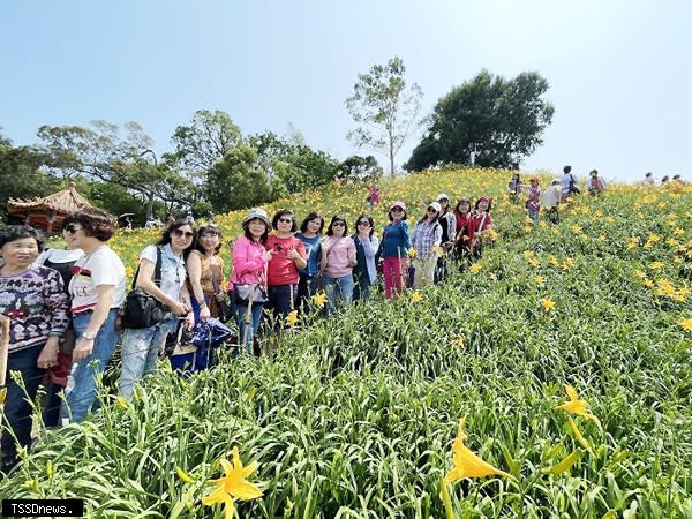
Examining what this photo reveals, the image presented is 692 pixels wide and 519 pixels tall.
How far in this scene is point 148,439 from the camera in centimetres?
184

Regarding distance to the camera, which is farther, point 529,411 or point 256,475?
point 529,411

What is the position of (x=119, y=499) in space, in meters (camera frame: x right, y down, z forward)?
(-0.83, 0.88, 1.45)

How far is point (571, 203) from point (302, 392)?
32.8 ft

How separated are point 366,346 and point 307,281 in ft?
4.20

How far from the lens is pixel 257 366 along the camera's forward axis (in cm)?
273

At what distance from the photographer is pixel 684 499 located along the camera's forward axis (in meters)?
1.49

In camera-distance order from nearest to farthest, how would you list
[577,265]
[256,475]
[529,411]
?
[256,475] < [529,411] < [577,265]

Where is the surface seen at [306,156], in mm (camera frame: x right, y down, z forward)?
(-3254, -8442, 32531)

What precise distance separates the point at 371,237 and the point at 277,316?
6.17ft

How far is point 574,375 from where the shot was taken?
9.90 feet

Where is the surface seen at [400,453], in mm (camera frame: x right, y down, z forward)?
(271, 961, 1968)

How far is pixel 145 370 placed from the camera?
285 cm

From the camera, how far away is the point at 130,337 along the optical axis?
2.70m

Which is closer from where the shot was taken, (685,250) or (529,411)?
(529,411)

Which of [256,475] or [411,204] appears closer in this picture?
[256,475]

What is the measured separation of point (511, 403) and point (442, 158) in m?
30.9

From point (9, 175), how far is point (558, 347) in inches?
1315

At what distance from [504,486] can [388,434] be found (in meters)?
0.63

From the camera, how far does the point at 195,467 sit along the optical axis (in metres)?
1.70

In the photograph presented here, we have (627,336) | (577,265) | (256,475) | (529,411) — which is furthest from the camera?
(577,265)

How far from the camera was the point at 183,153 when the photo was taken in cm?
3462

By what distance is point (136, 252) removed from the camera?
28.8 feet
